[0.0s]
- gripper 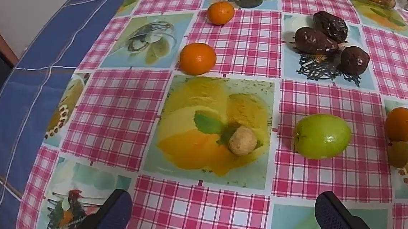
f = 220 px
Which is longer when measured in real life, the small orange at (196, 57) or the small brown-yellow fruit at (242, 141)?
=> the small orange
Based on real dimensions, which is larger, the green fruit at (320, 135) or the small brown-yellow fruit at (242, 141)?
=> the green fruit
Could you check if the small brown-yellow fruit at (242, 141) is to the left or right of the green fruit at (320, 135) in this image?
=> left
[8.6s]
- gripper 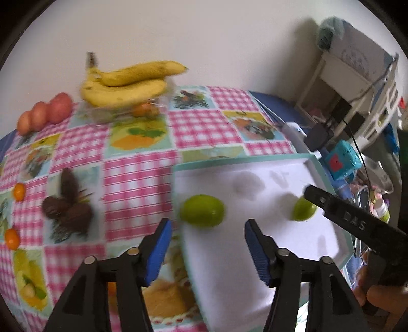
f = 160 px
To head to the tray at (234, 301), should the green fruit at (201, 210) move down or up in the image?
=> down
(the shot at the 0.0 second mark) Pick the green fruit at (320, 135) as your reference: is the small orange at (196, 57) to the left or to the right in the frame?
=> left
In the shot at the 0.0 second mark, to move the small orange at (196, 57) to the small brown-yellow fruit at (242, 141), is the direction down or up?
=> down
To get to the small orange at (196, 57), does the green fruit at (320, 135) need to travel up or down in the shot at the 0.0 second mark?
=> up
